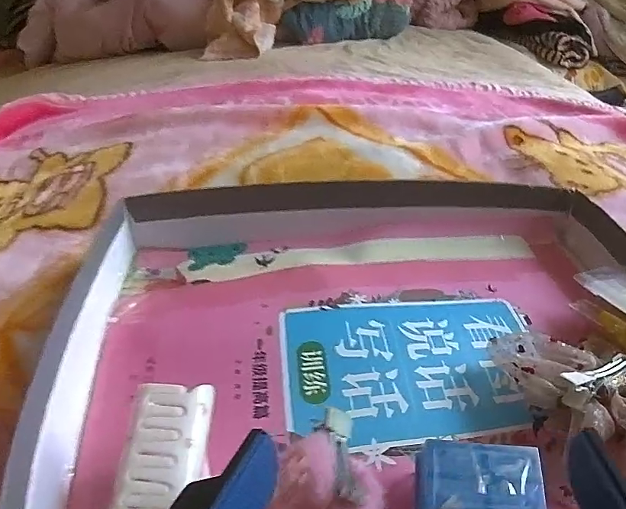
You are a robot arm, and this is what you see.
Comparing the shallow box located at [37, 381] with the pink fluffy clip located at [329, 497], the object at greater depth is the shallow box.
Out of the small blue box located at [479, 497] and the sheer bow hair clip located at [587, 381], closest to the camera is the small blue box.
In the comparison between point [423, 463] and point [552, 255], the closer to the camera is point [423, 463].
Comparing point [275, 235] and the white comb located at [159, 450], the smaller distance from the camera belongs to the white comb located at [159, 450].
